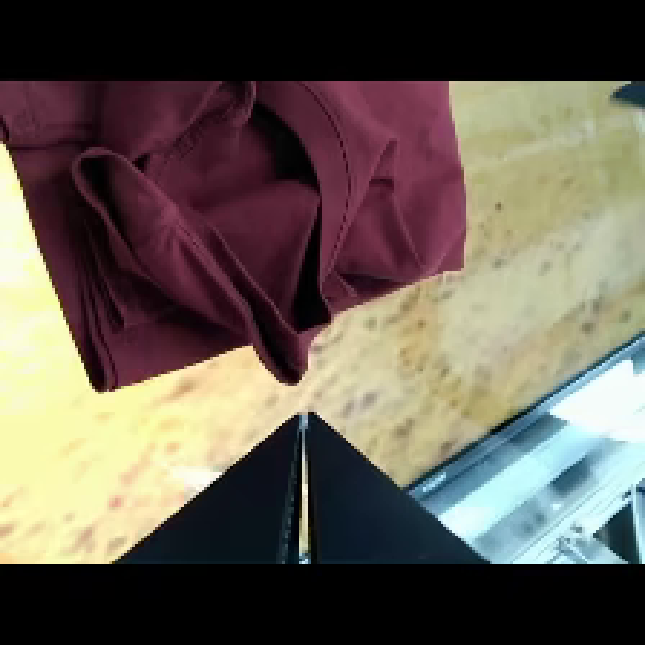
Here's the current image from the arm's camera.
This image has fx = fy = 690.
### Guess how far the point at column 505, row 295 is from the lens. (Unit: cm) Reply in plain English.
The camera is separated from the point at column 505, row 295 by 63.2 cm.

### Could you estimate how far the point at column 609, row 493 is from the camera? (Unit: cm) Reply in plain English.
The point at column 609, row 493 lies at roughly 71.2 cm from the camera.

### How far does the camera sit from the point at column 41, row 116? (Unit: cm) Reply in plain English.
Relative to the camera, the point at column 41, row 116 sits at a depth of 38.5 cm.

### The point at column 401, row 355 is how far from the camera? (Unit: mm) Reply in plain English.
The estimated depth of the point at column 401, row 355 from the camera is 571 mm.

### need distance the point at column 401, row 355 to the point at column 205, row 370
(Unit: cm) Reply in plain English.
Going straight from the point at column 401, row 355 to the point at column 205, row 370 covers 17.7 cm.

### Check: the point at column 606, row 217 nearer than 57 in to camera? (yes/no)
yes

